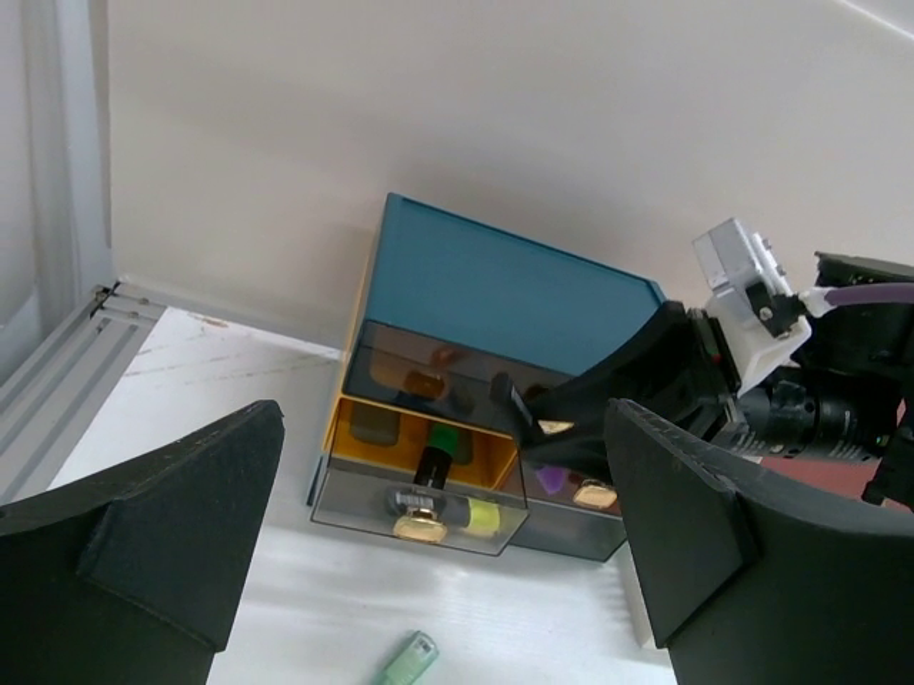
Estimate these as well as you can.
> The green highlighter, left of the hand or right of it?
Left.
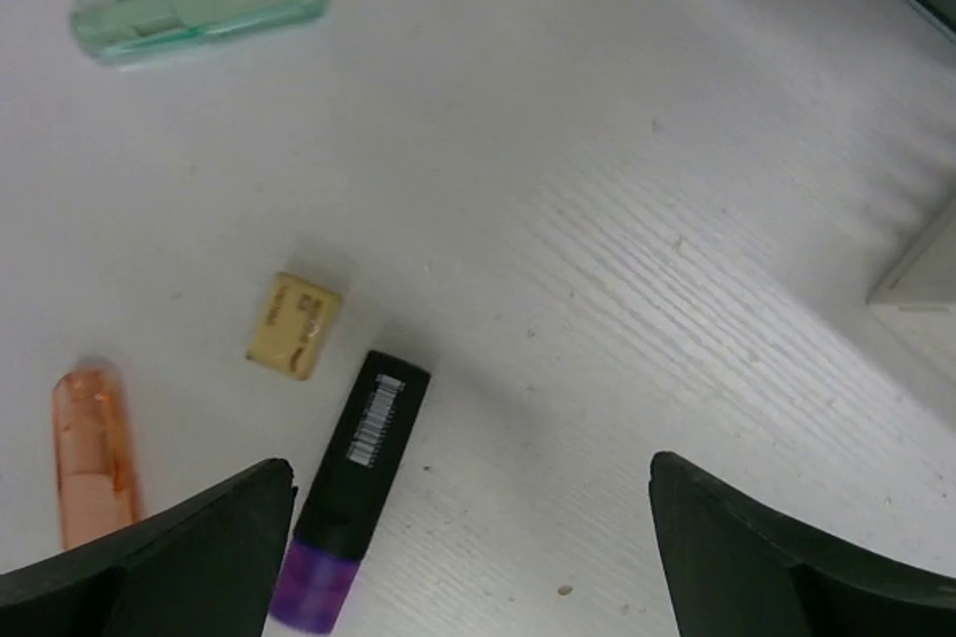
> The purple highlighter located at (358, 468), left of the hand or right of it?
Left.
